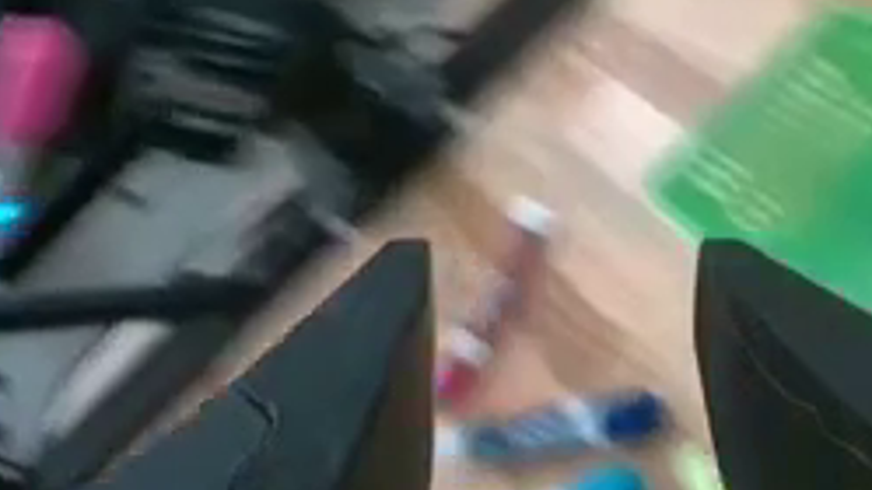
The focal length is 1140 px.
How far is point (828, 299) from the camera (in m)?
0.089
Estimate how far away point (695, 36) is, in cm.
63.5
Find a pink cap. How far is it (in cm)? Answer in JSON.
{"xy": [26, 75], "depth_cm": 37.4}
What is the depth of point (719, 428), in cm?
9.8
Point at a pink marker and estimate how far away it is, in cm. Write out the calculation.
Location: (471, 341)
Edge pixels: (445, 403), (542, 205)
Size in the image = √((542 - 445)² + (403 - 205)²) = 220 px
True size ≈ 11.4 cm
Distance = focal length × true size / size in the image = 1140 × 11.4 / 220 = 59.1 cm
